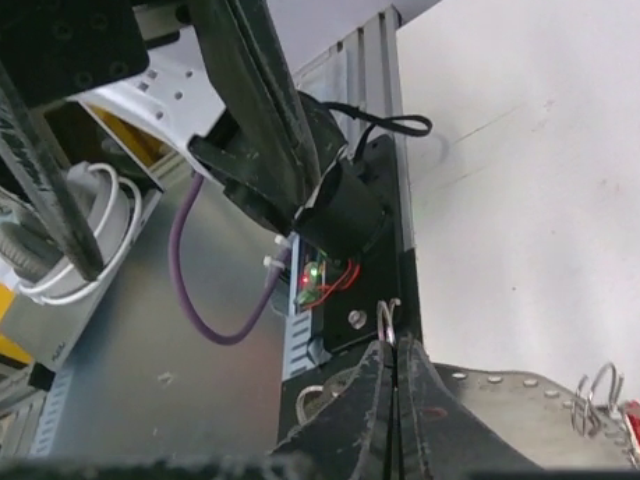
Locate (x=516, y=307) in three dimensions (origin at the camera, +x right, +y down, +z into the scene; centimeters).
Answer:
(11.8, 4.0, 34.6)

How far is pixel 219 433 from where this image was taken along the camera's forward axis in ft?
1.554

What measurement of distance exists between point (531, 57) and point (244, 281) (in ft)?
1.032

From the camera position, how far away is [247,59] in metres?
0.146

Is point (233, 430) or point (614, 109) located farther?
point (233, 430)

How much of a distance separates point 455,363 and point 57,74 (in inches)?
10.28

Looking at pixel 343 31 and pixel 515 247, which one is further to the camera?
pixel 343 31

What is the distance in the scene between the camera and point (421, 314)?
1.290 ft

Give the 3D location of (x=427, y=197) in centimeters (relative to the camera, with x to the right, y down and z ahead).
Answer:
(8.3, -3.2, 45.5)

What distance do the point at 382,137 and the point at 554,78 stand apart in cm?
15.4

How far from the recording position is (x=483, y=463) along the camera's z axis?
0.072 m

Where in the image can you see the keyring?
[386,314]

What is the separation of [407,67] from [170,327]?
0.341 m

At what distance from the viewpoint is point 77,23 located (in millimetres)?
177

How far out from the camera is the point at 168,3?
0.187m

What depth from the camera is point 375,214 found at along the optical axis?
18.01 inches

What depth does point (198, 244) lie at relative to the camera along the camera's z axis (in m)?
0.668

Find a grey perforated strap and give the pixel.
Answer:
(508,401)

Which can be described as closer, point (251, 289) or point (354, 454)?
point (354, 454)
